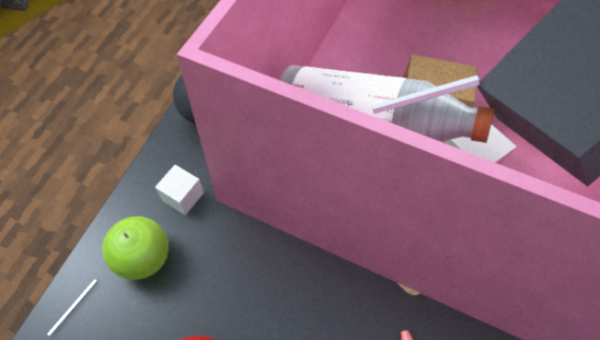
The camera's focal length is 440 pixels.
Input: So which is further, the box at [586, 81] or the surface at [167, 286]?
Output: the surface at [167, 286]
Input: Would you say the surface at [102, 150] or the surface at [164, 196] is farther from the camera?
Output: the surface at [102, 150]
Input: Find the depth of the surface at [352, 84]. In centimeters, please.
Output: 40.5 cm
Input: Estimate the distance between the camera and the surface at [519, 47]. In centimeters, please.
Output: 35.0 cm
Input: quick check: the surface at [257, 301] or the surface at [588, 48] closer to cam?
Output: the surface at [588, 48]
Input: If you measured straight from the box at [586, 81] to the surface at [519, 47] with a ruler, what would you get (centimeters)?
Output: 5.6 cm
